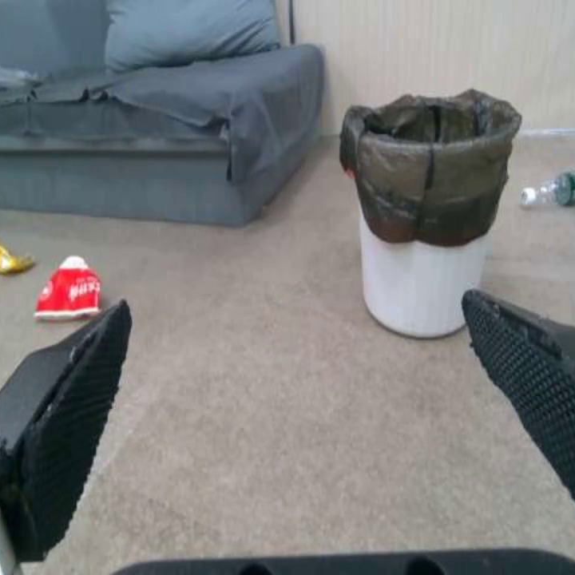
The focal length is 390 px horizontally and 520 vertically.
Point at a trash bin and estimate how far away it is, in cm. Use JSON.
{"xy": [421, 280], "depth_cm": 62.0}
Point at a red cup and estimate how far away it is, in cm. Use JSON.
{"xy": [70, 289], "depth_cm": 81.4}
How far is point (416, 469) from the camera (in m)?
0.493
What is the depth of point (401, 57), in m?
1.472
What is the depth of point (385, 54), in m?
1.489
